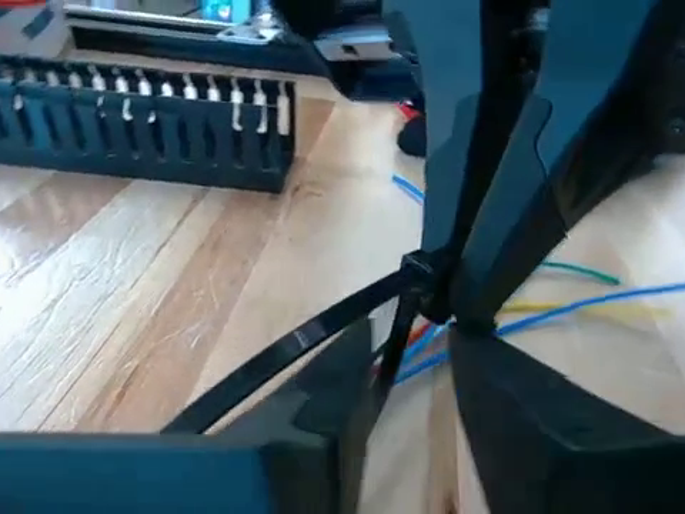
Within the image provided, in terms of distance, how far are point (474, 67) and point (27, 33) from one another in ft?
1.415

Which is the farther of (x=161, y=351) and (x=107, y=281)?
(x=107, y=281)

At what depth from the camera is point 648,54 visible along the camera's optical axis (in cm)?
8.6

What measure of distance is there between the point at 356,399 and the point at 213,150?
0.711ft

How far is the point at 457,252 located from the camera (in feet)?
0.341

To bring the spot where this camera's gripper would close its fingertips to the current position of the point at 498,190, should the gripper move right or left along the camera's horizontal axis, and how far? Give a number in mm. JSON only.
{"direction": "right", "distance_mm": 18}

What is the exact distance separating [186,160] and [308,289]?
11.2 cm

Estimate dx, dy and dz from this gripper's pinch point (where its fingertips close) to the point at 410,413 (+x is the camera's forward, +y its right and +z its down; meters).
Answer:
(0.047, 0.007, 0.033)

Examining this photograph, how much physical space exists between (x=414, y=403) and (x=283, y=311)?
0.066 meters

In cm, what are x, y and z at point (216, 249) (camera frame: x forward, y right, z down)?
(22.3, -6.0, -0.4)

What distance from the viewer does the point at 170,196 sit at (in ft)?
0.848

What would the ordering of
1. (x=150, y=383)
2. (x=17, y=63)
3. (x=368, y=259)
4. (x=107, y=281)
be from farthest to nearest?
(x=17, y=63), (x=368, y=259), (x=107, y=281), (x=150, y=383)

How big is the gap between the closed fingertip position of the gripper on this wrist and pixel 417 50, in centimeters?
7.0

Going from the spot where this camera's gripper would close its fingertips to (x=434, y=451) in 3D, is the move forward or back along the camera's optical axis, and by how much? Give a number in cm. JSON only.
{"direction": "forward", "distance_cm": 3.7}

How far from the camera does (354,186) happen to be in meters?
0.282

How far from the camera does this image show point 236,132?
0.249 meters

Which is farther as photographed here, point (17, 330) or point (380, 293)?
point (17, 330)

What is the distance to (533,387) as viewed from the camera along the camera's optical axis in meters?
0.070

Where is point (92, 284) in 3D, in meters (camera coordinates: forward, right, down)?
(0.199, -0.105, 0.012)

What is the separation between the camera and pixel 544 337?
189mm

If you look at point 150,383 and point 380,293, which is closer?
point 380,293

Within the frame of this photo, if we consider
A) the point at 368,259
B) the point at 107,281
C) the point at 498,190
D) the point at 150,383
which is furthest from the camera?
the point at 368,259

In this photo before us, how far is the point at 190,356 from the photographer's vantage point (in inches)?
6.75

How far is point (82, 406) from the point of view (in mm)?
152

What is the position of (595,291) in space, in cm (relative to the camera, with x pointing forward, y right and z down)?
(21.4, 12.2, 1.7)

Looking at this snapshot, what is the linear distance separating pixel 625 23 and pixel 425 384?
0.125 meters

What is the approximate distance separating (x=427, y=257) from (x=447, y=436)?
0.076 m
